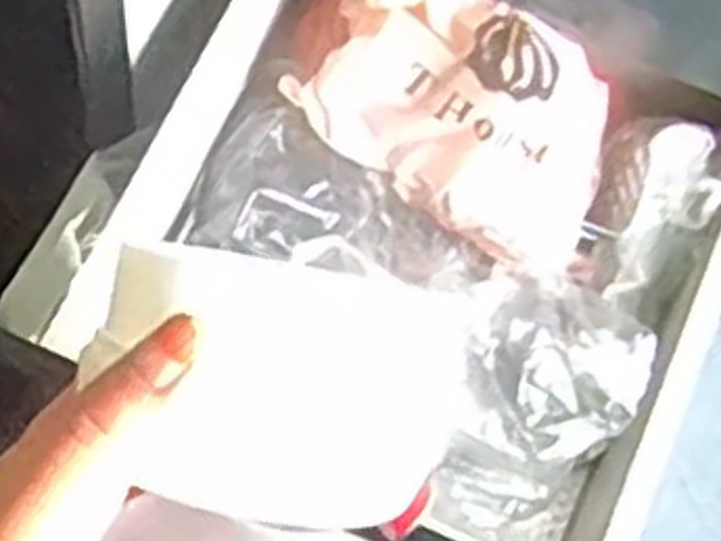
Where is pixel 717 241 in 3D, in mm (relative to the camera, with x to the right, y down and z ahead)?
(238, -19, 884)

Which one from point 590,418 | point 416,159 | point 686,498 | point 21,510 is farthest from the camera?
point 686,498

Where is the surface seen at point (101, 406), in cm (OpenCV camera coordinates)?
(-5.2, 2.7, 25.7)

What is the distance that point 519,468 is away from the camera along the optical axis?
2.595 feet

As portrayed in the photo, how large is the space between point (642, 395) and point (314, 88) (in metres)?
0.311

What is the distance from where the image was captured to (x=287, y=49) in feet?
3.294

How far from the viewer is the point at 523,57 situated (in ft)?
2.831

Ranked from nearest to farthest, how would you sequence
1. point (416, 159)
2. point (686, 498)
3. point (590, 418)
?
point (590, 418) < point (416, 159) < point (686, 498)

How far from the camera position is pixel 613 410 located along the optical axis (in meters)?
0.803

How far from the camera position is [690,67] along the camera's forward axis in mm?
951

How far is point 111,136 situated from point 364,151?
7.07 inches

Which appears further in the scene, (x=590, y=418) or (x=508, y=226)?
(x=508, y=226)

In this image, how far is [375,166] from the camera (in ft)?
3.060

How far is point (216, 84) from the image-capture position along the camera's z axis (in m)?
0.921

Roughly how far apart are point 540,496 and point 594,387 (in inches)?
2.97

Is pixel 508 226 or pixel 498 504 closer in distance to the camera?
pixel 498 504

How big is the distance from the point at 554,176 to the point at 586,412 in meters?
0.193

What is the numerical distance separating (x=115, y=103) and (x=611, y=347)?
1.209 ft

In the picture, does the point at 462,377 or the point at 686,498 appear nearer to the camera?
the point at 462,377

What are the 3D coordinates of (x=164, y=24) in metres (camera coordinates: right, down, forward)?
(-0.144, -0.180, 0.949)

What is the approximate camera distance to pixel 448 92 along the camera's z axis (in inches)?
35.17

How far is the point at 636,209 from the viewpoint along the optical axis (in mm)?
902

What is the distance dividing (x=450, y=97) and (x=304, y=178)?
125 mm
